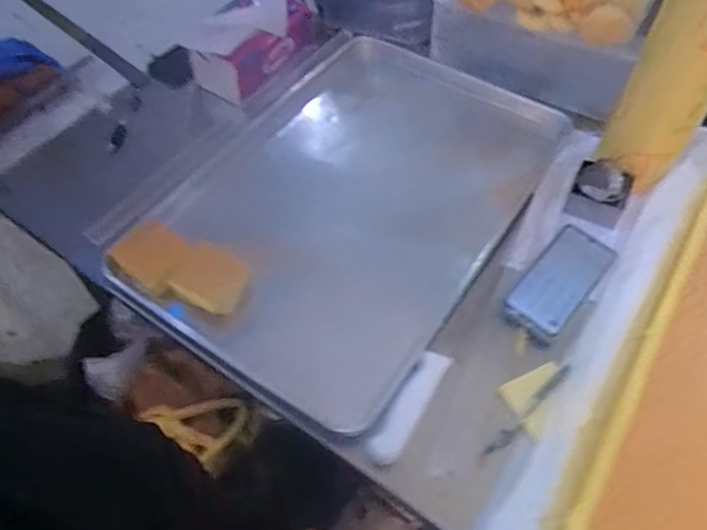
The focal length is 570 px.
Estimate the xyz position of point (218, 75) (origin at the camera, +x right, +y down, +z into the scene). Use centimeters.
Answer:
(-20.7, -29.0, 87.1)

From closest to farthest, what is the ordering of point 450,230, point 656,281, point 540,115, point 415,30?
point 656,281
point 450,230
point 540,115
point 415,30

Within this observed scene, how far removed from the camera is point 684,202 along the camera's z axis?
71.4 centimetres

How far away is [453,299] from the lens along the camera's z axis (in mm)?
698

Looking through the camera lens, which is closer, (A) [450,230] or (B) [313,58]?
(A) [450,230]

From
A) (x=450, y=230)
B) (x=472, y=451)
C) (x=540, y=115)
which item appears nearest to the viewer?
(x=472, y=451)

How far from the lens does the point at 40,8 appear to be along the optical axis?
95.9 centimetres

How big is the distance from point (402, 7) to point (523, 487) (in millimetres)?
766

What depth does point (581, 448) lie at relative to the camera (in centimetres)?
58.1

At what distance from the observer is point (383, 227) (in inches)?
30.33

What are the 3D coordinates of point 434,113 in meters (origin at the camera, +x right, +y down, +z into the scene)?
(0.126, -0.237, 0.888)

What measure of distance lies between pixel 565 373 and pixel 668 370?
11.1 cm

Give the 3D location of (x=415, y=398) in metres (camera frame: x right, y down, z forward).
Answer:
(0.069, 0.147, 0.625)

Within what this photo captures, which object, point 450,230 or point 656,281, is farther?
point 450,230

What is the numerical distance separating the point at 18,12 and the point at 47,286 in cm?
72.2

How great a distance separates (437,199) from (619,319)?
280 mm

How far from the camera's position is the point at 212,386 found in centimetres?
66.3

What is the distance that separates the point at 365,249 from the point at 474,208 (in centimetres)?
15.9

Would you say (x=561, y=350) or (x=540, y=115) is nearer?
(x=561, y=350)

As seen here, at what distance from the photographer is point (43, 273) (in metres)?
1.440

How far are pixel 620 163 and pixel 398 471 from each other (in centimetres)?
48.5

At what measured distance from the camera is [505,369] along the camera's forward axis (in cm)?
64.1

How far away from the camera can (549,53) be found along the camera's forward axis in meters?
0.820
